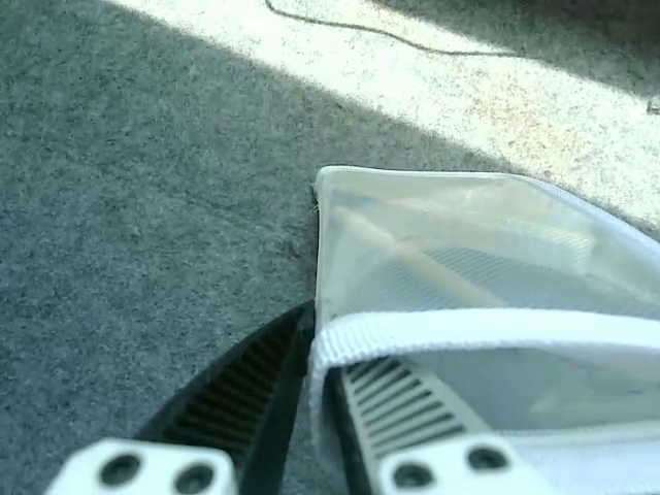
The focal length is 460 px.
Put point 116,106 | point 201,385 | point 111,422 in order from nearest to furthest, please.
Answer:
point 201,385, point 111,422, point 116,106

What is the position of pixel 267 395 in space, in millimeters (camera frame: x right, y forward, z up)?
(-13, 98, -31)

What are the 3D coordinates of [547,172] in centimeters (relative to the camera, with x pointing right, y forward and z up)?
(14.2, 30.4, 4.8)

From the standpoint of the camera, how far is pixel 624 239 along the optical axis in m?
0.28

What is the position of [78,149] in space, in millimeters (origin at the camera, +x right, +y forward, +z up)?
(-162, 303, 63)

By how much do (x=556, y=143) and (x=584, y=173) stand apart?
26mm

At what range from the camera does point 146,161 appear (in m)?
0.30

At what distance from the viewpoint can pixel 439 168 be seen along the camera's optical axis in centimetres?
30.3

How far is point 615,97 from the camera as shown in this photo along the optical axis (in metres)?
0.31

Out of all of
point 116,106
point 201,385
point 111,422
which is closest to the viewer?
point 201,385

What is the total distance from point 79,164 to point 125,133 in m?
0.04

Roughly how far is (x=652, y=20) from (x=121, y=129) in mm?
372

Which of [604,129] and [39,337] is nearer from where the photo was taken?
[39,337]

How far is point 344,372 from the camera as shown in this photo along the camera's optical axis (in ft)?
0.33

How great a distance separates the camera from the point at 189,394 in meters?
0.09

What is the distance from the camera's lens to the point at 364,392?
0.10 meters

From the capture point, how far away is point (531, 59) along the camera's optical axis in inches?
12.50

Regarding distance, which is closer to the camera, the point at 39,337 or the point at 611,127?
the point at 39,337

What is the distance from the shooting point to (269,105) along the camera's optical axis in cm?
30.9

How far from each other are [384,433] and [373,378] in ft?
0.05

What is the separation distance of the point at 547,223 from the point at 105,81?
0.30m

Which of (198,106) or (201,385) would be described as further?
(198,106)

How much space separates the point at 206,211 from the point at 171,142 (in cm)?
5.2
